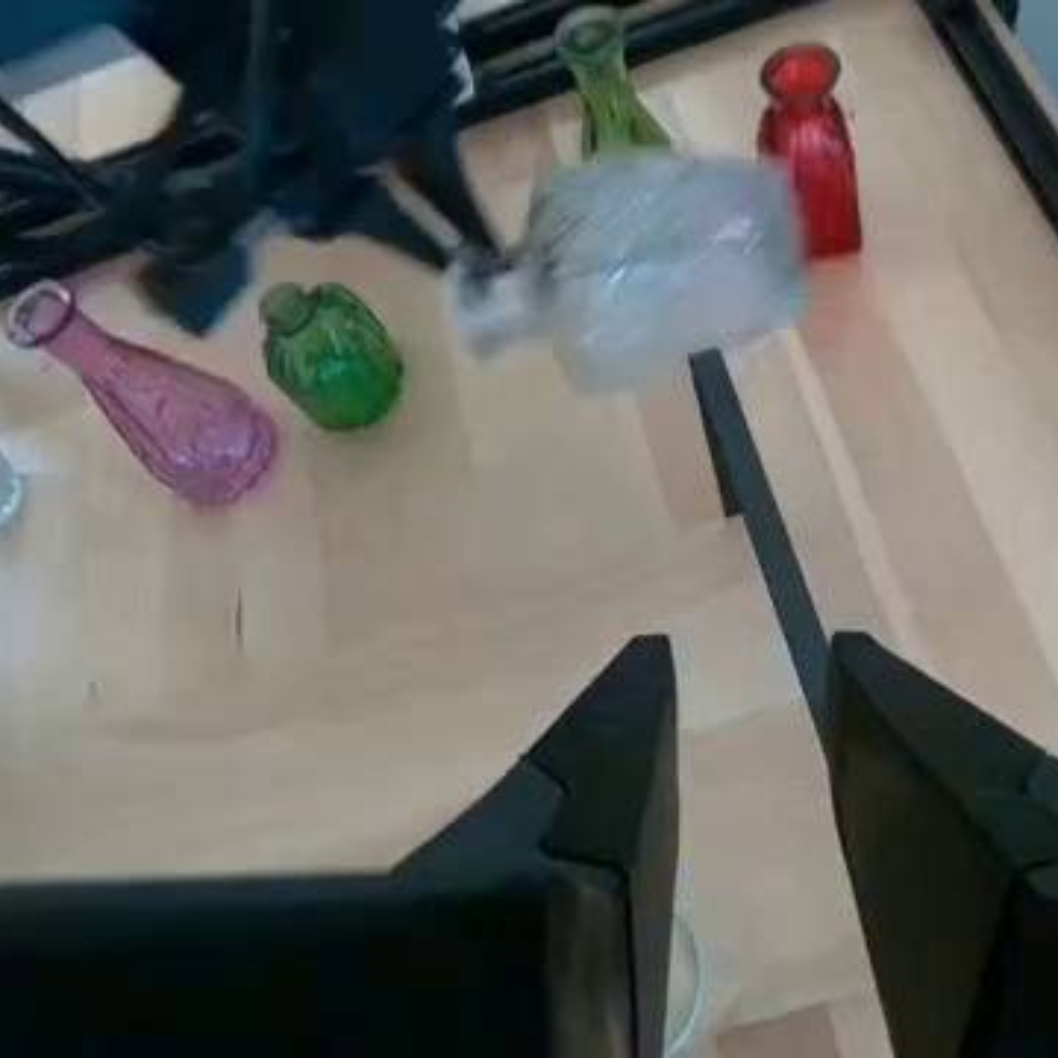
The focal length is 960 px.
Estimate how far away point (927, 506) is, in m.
0.463
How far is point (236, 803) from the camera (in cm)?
42.5
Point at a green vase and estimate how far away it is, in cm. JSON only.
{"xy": [336, 368], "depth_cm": 51.2}
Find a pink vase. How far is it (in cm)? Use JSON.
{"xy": [192, 427], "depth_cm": 50.4}
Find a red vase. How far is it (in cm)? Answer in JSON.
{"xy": [800, 130], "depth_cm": 46.8}
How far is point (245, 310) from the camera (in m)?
0.596
